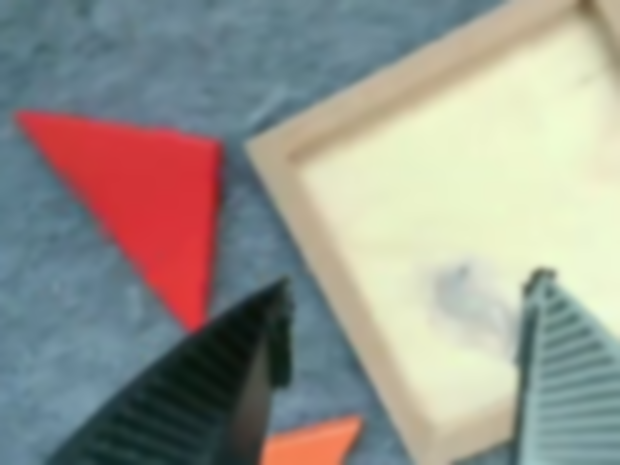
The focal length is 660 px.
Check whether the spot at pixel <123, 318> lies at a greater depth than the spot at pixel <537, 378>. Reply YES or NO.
YES
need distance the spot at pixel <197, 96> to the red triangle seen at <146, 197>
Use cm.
3.6
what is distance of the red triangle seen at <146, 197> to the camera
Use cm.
21.1
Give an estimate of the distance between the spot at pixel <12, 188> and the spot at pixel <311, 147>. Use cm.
10.3
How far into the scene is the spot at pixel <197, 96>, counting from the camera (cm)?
21.1
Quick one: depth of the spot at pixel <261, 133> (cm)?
21.1
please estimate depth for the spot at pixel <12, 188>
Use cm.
22.3
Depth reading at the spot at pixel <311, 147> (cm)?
20.6
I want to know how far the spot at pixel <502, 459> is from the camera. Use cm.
22.1
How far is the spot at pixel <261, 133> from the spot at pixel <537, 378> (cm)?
13.5
